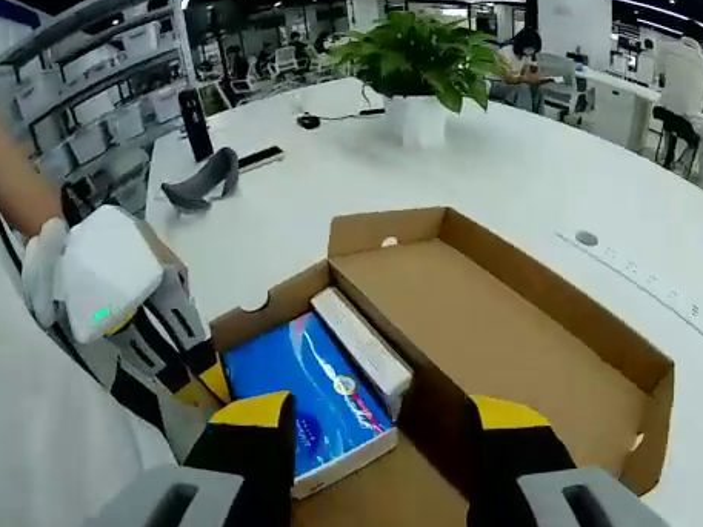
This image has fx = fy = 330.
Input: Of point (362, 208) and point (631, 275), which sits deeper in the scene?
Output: Farther: point (362, 208)
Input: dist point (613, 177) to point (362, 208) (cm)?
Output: I'd say 38.3 centimeters.
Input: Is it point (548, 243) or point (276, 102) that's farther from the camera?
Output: Point (276, 102), I'd say.
